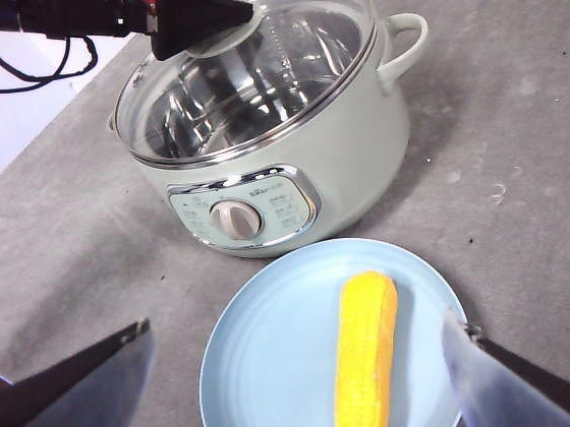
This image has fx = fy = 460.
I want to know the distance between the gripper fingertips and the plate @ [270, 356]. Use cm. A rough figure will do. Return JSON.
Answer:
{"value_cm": 24}
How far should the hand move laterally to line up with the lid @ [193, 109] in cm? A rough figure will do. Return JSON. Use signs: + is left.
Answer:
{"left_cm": 11}
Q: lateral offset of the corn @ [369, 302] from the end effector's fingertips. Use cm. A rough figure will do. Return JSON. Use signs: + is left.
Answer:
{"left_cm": -5}
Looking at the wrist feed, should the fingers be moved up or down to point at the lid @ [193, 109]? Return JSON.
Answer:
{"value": "up"}
